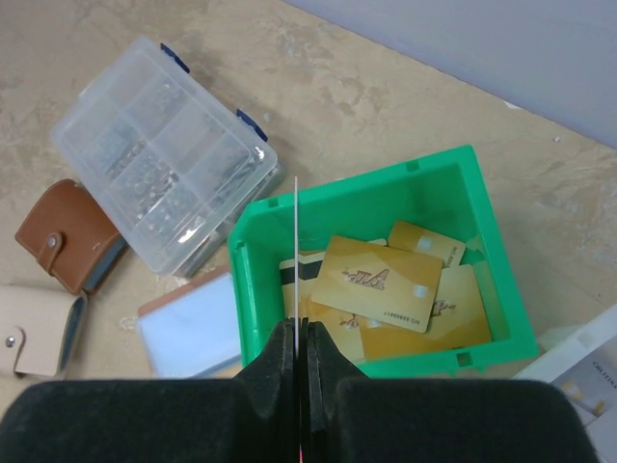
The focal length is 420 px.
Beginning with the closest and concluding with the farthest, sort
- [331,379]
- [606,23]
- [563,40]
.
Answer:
[331,379], [606,23], [563,40]

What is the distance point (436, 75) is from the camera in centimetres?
34.9

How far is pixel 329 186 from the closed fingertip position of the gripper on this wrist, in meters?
0.128

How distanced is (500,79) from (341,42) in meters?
0.146

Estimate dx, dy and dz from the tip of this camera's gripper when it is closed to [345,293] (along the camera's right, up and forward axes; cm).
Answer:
(2.9, -1.8, 16.0)

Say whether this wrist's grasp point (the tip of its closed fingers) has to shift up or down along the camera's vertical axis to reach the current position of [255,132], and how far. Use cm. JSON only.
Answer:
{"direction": "up", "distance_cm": 10.6}

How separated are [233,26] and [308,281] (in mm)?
277

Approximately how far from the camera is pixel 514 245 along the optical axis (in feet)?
0.972

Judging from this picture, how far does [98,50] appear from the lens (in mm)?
474

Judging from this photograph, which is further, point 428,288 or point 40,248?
point 40,248

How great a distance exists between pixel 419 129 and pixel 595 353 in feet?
0.653

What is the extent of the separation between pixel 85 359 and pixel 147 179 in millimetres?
171

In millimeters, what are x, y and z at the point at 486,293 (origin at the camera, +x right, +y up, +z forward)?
(117, -41, 274)

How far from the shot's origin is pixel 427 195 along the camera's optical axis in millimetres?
277

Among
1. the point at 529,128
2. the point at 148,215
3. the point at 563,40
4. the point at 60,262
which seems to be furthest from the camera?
the point at 60,262

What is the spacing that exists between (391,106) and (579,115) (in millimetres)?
136

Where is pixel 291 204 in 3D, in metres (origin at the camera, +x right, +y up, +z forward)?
(-0.011, 0.017, 0.266)

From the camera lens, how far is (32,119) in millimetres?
475

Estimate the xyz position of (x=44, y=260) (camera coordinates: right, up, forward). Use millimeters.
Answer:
(-243, -27, 382)

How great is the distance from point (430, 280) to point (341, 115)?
0.161 meters

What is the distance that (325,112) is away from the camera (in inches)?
14.51

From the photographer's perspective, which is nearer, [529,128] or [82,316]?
[529,128]

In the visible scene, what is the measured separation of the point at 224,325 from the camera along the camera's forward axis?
0.322 m

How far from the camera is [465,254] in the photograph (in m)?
0.298

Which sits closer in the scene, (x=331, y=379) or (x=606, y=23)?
(x=331, y=379)

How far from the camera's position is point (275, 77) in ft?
1.292

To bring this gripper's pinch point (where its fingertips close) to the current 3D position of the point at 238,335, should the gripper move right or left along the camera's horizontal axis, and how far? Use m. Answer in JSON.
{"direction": "left", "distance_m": 0.051}
